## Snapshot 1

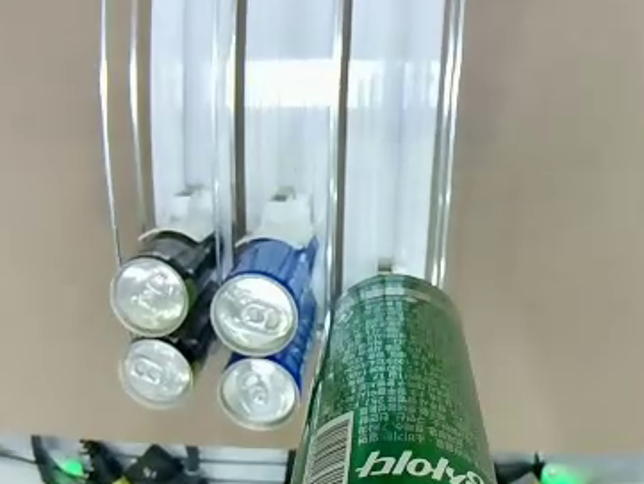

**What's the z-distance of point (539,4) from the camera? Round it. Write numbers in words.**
Forty-four centimetres

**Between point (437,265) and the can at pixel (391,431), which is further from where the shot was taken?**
Point (437,265)

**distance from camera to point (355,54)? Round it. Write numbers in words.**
Forty-six centimetres

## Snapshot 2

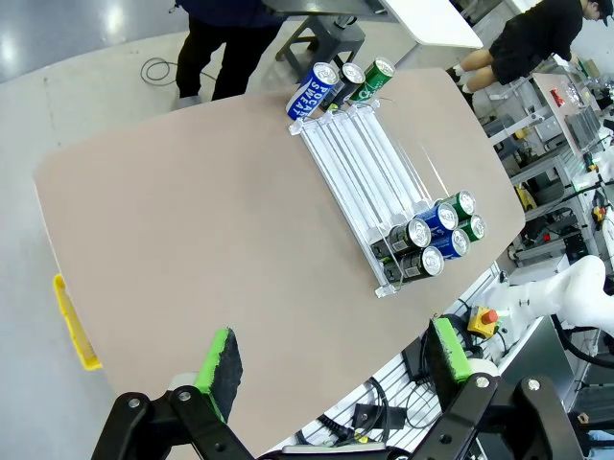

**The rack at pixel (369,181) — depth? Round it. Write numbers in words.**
Seventy-one centimetres

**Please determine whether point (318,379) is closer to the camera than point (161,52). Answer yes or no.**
Yes

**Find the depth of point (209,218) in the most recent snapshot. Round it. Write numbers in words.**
Fifty-five centimetres

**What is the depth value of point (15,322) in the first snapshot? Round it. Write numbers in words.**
Fifty-six centimetres

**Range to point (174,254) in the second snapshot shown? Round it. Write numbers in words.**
Fifty-one centimetres

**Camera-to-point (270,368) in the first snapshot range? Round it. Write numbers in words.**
Thirty-nine centimetres

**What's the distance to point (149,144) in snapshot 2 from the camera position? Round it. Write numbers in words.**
Fifty-four centimetres

